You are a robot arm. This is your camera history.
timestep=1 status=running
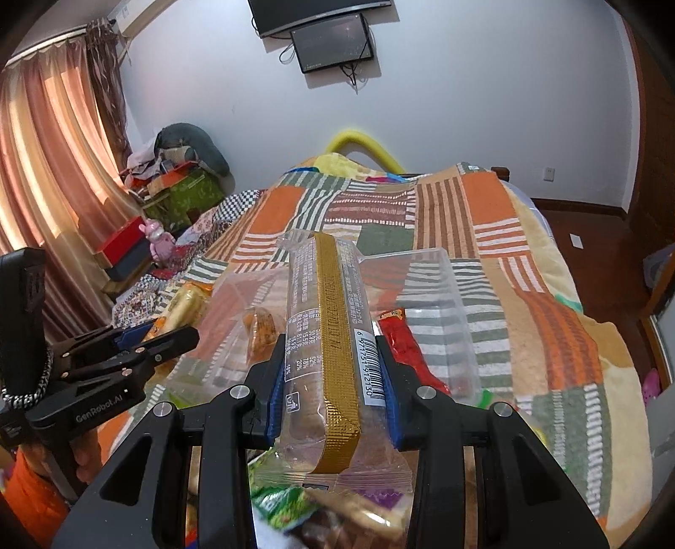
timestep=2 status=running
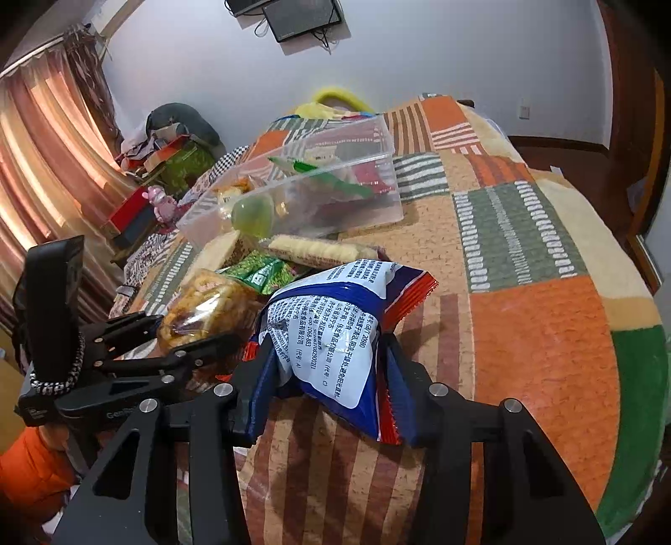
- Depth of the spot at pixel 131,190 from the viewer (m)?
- 1.418 m
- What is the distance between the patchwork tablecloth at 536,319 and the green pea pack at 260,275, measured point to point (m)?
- 0.205 m
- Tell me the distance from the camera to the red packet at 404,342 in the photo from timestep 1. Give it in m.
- 0.213 m
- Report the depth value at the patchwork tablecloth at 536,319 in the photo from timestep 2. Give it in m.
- 0.118 m
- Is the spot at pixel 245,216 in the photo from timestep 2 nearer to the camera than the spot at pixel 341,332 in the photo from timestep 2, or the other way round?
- the spot at pixel 341,332 in the photo from timestep 2
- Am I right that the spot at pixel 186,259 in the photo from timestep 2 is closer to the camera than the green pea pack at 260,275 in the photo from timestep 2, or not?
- no
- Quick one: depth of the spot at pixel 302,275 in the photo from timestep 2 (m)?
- 0.222 m
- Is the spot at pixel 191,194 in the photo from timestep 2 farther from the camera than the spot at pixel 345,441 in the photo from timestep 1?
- yes
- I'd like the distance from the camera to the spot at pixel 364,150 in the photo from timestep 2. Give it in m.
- 0.330 m
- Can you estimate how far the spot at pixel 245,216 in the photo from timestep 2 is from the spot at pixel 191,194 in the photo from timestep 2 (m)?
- 1.185 m
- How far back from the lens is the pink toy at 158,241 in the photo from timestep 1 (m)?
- 0.947 m
